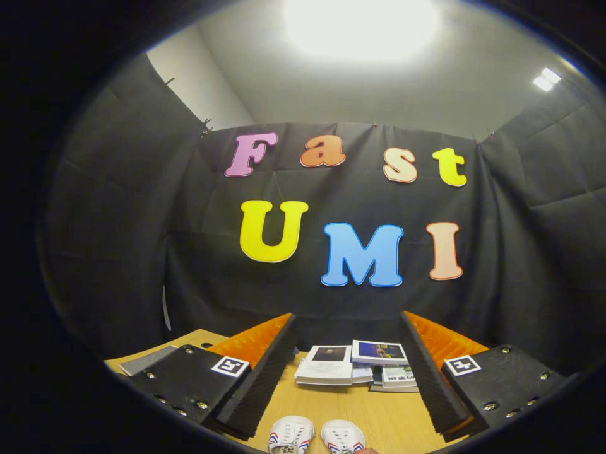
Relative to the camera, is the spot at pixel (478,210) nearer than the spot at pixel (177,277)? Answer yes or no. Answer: Yes.
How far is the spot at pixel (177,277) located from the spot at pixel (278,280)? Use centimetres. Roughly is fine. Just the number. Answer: 61
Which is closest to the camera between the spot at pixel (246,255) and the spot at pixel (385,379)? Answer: spot at pixel (385,379)
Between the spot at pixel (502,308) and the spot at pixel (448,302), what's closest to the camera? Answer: spot at pixel (502,308)
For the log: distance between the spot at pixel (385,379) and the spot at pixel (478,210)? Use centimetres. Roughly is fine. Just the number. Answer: 92
